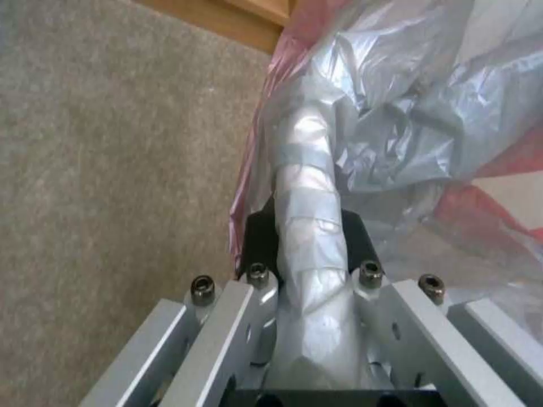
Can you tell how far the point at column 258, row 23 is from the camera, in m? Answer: Somewhere near 0.463 m.
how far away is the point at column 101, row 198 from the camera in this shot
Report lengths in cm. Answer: Around 33.3 cm.
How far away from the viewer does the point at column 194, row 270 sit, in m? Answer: Roughly 0.347 m.
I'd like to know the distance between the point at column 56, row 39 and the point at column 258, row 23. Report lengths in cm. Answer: approx 28.9 cm
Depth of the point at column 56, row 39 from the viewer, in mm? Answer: The point at column 56, row 39 sits about 369 mm away.
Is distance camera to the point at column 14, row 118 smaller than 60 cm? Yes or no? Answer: Yes
